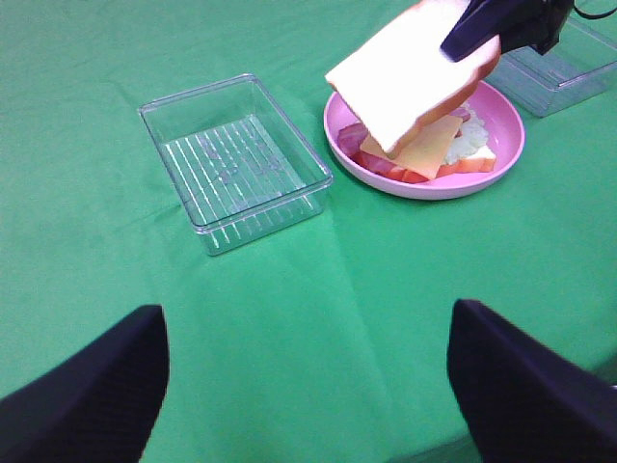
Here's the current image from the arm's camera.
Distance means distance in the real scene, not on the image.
A straight line from point column 523, row 379 to point column 217, row 248 would be 36.7 centimetres long.
The distance from the camera to point column 523, row 379 comes out to 8.6 centimetres.
Point column 401, row 309 appears at a camera distance of 39.9 centimetres.
In this image, the depth of point column 217, row 248 is roughly 43.3 centimetres.
The estimated distance from point column 338, row 47 to point column 401, row 309 is 41.1 centimetres.
